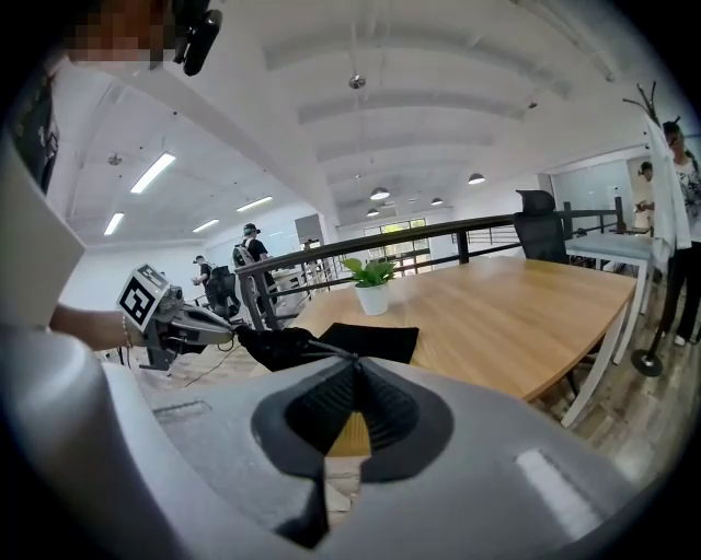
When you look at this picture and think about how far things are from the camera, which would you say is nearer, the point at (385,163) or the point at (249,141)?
The point at (249,141)
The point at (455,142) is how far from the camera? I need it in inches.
143.5 inches
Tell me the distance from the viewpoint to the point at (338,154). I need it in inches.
154.6 inches
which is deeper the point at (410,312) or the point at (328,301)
The point at (328,301)
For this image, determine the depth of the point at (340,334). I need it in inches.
16.7 inches
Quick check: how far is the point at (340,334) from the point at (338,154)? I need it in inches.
194.1 inches
